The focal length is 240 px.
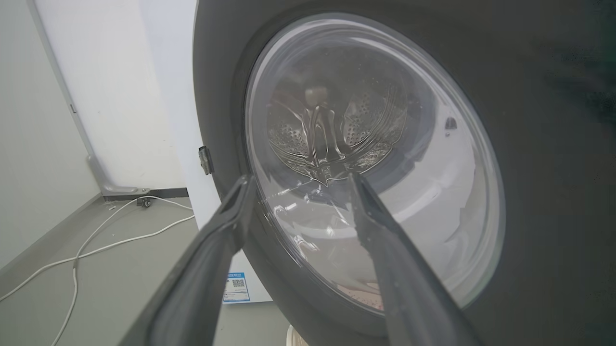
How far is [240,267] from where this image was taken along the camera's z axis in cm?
55.0

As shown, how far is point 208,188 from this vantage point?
0.45m

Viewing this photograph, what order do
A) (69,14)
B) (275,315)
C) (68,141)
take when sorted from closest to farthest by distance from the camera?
(275,315) → (69,14) → (68,141)

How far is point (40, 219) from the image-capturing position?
0.81 m

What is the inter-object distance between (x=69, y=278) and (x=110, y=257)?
124mm

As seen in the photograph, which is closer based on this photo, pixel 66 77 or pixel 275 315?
pixel 275 315

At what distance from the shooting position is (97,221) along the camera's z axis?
1007 millimetres

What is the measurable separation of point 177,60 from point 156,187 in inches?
37.69

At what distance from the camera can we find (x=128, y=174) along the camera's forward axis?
1082mm

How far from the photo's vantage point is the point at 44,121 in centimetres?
83.4

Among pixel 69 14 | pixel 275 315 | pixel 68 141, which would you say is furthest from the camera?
pixel 68 141

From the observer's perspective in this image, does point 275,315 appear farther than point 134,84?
No

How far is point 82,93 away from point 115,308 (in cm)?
83.8

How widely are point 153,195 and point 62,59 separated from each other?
64.6 cm

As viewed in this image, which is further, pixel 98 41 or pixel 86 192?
pixel 86 192

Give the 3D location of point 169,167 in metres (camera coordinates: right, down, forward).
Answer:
(-0.621, 0.000, 1.075)

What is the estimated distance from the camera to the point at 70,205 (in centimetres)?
93.4

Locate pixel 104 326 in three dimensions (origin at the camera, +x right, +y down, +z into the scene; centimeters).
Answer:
(-53.3, 42.2, 59.9)

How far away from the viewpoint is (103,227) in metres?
0.97

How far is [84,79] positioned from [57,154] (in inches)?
12.37

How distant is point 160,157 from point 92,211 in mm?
404

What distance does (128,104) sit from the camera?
3.108 ft

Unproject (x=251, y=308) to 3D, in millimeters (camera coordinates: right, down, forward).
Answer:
(-146, 378, 629)
